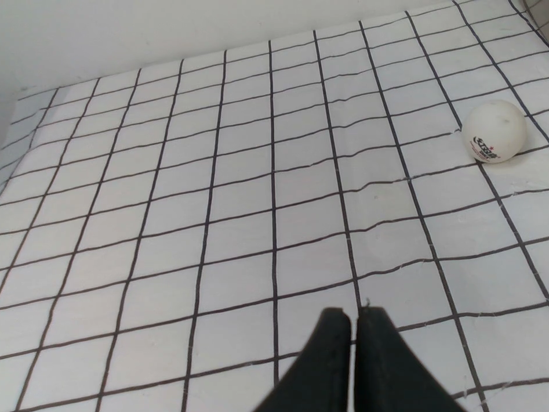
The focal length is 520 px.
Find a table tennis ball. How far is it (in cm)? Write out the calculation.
Position in the image: (494, 128)
Opposite edges: (483, 104), (507, 160)
Apparent span = sqrt((507 - 483)^2 + (160 - 104)^2) = 61 px
Actual span: about 3.8 cm
Depth = focal length * actual span / apparent span = 520 * 3.8 / 61 = 32.4 cm
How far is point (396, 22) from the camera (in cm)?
51.9
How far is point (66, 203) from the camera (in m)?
0.40
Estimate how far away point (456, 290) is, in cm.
27.5
